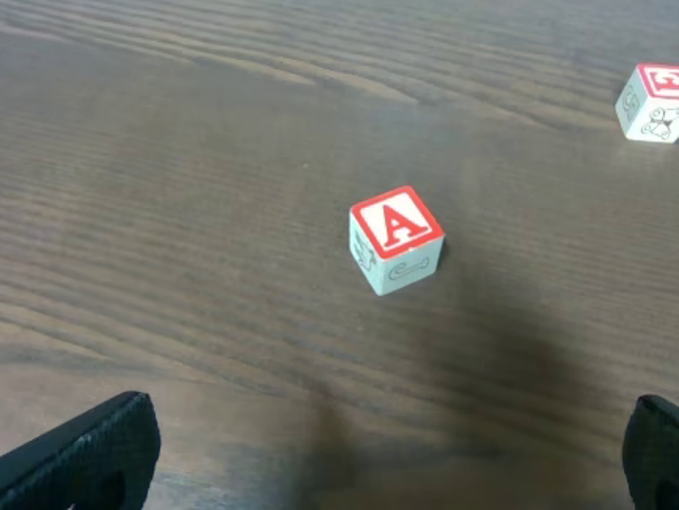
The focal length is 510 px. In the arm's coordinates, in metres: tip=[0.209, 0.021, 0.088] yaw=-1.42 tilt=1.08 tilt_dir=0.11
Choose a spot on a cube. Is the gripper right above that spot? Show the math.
Cube: pixel (395, 232)
Going straight down, the gripper lands at: (363, 505)
Error right in the picture: about 0.008 m
Error up in the picture: about 0.095 m
Picture right, in the arm's axes = (cos(yaw), sin(yaw)) = (cos(-1.42), sin(-1.42)) = (0.150, -0.989)
Picture up, in the arm's axes = (-sin(yaw), cos(yaw)) = (0.989, 0.150)
Move = error right * picture right + error up * picture up = 0.008 * (0.150, -0.989) + 0.095 * (0.989, 0.150) = (0.095, 0.006) m
Target = tip + move = (0.209, 0.021) + (0.095, 0.006) = (0.304, 0.027) m
Length of the move = sqrt(0.095^2 + 0.006^2) = 0.095 m
Lined up (within 0.02 m)? 0.095 >= 0.02, so no
